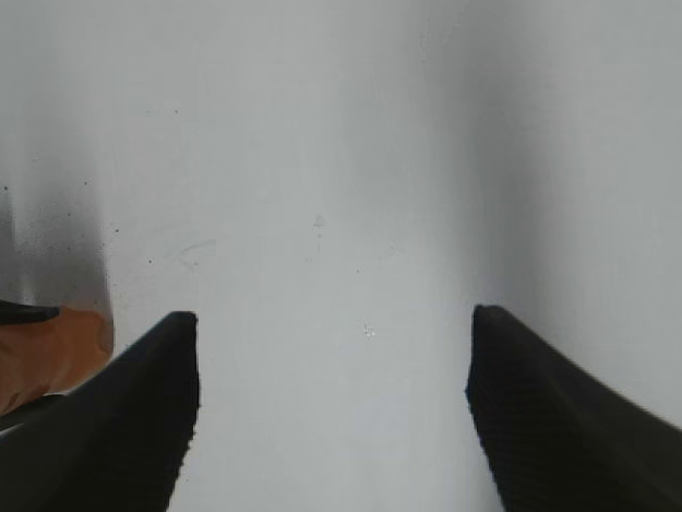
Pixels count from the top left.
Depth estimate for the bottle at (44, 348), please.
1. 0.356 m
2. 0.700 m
1
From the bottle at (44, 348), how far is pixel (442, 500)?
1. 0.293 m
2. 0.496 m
1
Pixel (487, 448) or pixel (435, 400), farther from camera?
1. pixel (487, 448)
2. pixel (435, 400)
2
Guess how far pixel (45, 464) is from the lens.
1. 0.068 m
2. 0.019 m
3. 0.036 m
1
